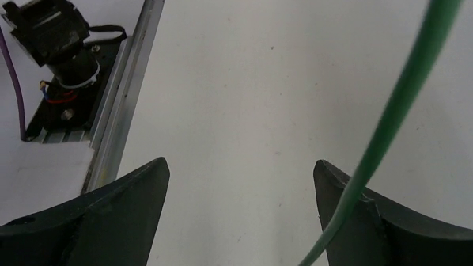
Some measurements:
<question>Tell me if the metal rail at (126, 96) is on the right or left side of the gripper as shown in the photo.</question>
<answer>Left.</answer>
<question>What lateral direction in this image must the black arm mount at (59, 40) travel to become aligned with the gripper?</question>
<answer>Right.</answer>
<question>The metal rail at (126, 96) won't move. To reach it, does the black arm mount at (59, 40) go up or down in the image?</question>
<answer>Down.</answer>
